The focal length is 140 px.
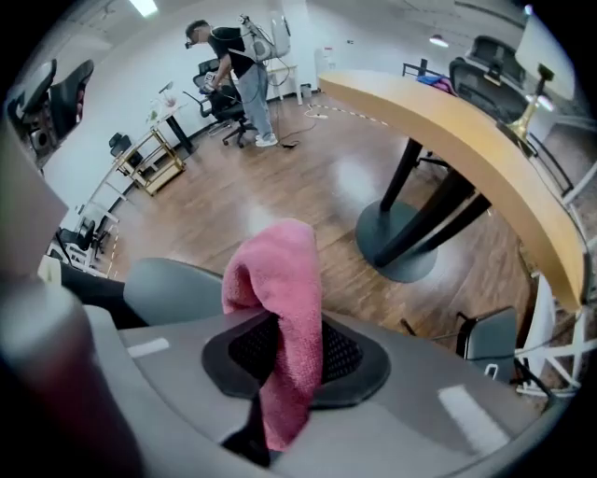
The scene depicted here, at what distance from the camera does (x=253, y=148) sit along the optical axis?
1.44 metres

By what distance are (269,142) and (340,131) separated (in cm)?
83.9

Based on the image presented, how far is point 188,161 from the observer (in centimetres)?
168.6

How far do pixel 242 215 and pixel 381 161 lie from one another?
4.129ft

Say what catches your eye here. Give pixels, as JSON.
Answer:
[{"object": "pink cloth", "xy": [280, 308]}]

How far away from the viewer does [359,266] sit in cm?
71.4

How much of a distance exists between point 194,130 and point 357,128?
10.245 ft

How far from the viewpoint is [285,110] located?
6.469 feet

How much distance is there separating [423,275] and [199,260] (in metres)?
1.43

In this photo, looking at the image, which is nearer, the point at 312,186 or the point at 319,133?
the point at 312,186

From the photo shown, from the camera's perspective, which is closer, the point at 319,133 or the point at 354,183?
the point at 354,183

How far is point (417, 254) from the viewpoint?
674 millimetres

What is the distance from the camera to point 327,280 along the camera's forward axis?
70.9cm

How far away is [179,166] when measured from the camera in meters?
1.45

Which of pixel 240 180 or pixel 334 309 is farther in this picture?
pixel 240 180

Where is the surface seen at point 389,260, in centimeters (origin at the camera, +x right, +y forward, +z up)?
(41.0, 57.6, -11.3)

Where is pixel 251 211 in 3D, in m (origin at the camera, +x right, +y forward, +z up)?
(-0.358, 1.000, 0.176)

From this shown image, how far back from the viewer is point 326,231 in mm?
842
